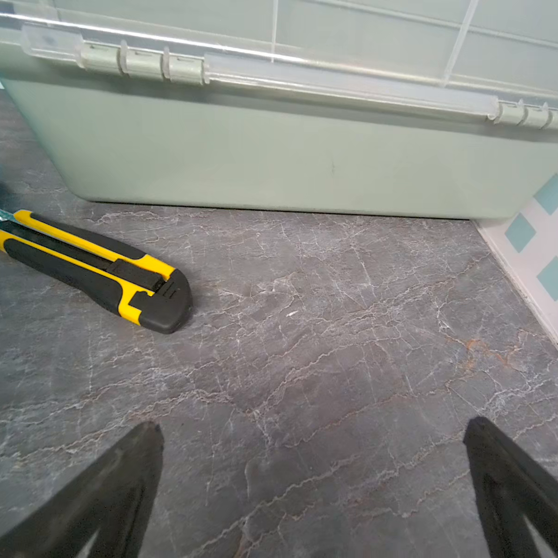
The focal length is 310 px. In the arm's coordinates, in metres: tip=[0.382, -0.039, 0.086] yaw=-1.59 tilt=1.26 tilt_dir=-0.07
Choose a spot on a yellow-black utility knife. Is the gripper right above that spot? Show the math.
Yellow-black utility knife: at (89, 265)
Spot straight below the gripper: (289, 503)
Error right in the picture ≈ -0.134 m
Error up in the picture ≈ 0.107 m
Picture right, in the arm's axes = (cos(yaw), sin(yaw)) = (cos(-1.59), sin(-1.59)) = (-0.019, -1.000)
Picture up, in the arm's axes = (-sin(yaw), cos(yaw)) = (1.000, -0.019)
Move = error right × picture right + error up × picture up = -0.134 × (-0.019, -1.000) + 0.107 × (1.000, -0.019) = (0.110, 0.132) m
Goal = tip + move = (0.382, -0.039) + (0.110, 0.132) = (0.492, 0.093) m
Distance to move = √(0.110² + 0.132²) = 0.172 m
Lined up (within 0.02 m)? 0.172 ≥ 0.02, so no
